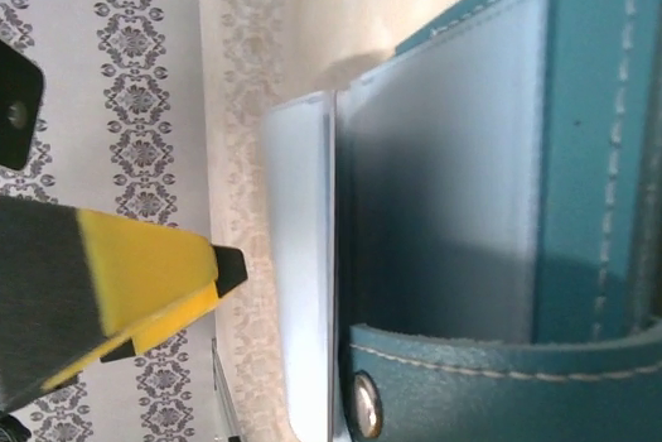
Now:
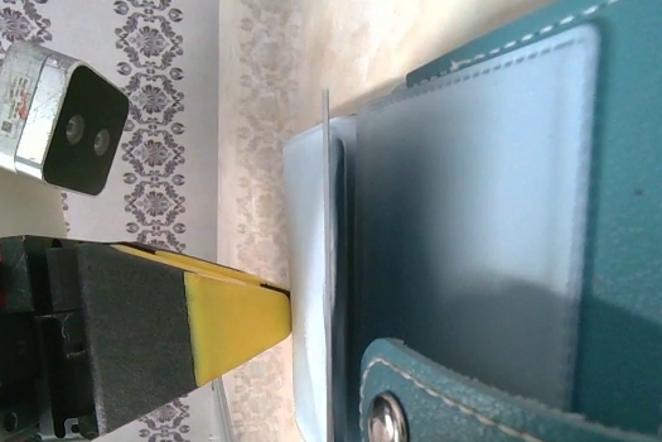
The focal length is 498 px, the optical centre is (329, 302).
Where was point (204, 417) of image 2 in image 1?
[209, 419]
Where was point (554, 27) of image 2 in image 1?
out of view
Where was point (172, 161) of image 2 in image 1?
[161, 160]
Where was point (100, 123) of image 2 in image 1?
moved
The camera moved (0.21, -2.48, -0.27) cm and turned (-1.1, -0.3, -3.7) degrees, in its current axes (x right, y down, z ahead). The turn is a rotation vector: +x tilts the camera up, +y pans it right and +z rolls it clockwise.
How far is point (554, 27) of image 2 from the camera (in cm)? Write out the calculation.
In image 1: out of view, so can't triangulate
Depth ≈ 5.3 cm
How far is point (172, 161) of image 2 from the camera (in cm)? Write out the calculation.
In image 1: (161, 160)
Lens distortion: small
Without the rotation = (161, 160) rotated by (1.1, 0.3, 3.7) degrees = (173, 139)
Shift in y = 139 - 161 = -22 px
Pixels from centre = 139 - 302 = -163 px
Depth = (focal length · move down - pixels from centre · move ahead) / shift = (498 · (-2.48) - (-163) · (-0.27)) / (-22) = (-1235.04 - 44.01) / (-22) = -1279.05 / (-22) = 58.1 cm
